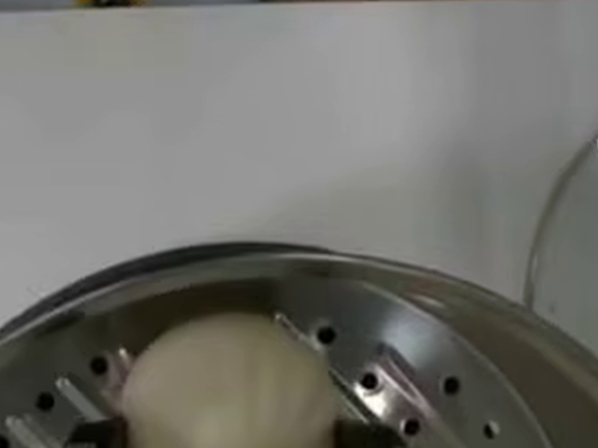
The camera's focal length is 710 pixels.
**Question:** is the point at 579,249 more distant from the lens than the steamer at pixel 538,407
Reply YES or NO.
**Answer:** YES

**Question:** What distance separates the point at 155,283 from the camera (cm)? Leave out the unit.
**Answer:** 22.2

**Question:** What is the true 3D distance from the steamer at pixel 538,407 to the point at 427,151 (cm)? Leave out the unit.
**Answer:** 20.1

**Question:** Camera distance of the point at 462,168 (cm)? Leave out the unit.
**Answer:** 45.2

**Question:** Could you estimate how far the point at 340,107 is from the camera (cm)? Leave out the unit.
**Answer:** 43.3

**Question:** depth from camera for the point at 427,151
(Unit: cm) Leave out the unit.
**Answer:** 44.6

